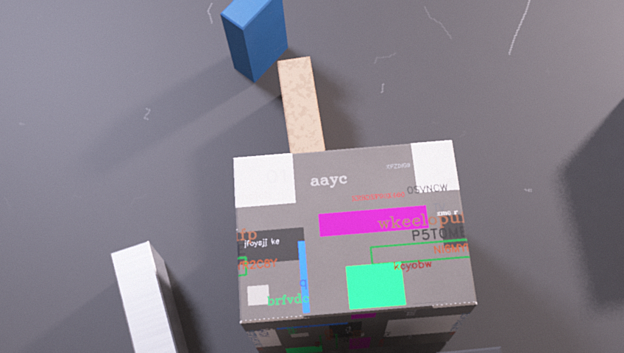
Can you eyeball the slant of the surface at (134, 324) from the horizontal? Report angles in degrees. 0
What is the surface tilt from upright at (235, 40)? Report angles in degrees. 0
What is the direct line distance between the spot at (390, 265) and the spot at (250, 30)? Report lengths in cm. 14.8
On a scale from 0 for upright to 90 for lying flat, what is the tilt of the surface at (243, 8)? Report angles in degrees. 90
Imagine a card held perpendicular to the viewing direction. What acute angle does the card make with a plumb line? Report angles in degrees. 68
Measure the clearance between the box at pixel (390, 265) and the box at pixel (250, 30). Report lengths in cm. 8.0
